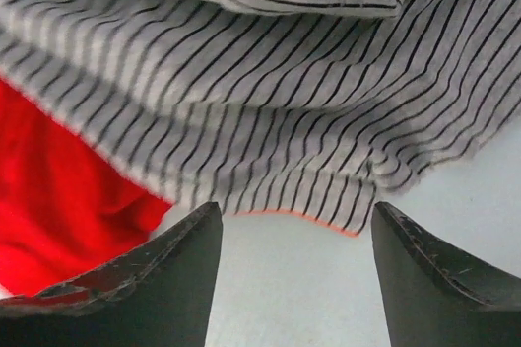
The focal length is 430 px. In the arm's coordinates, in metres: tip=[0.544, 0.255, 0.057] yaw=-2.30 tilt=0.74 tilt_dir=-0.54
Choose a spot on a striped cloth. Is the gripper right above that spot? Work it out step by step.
Striped cloth: at (278, 62)
Spot straight below the gripper: (306, 195)
Offset right in the image ≈ -0.008 m
Offset up in the image ≈ 0.052 m
Image right, in the arm's axes = (cos(yaw), sin(yaw)) = (cos(-2.30), sin(-2.30)) = (-0.666, -0.746)
Image up, in the arm's axes = (-sin(yaw), cos(yaw)) = (0.746, -0.666)
Move = offset right × image right + offset up × image up = -0.008 × (-0.666, -0.746) + 0.052 × (0.746, -0.666) = (0.044, -0.029) m
Goal = tip + move = (0.544, 0.255) + (0.044, -0.029) = (0.588, 0.226) m
Distance to move = √(0.044² + (-0.029)²) = 0.053 m
Lined up (within 0.02 m)? 0.053 ≥ 0.02, so no
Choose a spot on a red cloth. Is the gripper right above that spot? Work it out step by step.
Red cloth: at (49, 214)
Spot straight below the gripper: (306, 195)
Offset right in the image ≈ -0.104 m
Offset up in the image ≈ -0.007 m
Image right, in the arm's axes = (cos(yaw), sin(yaw)) = (cos(-2.30), sin(-2.30)) = (-0.666, -0.746)
Image up, in the arm's axes = (-sin(yaw), cos(yaw)) = (0.746, -0.666)
Move = offset right × image right + offset up × image up = -0.104 × (-0.666, -0.746) + (-0.007) × (0.746, -0.666) = (0.064, 0.082) m
Goal = tip + move = (0.544, 0.255) + (0.064, 0.082) = (0.608, 0.337) m
Distance to move = √(0.064² + 0.082²) = 0.104 m
Lined up (within 0.02 m)? 0.104 ≥ 0.02, so no
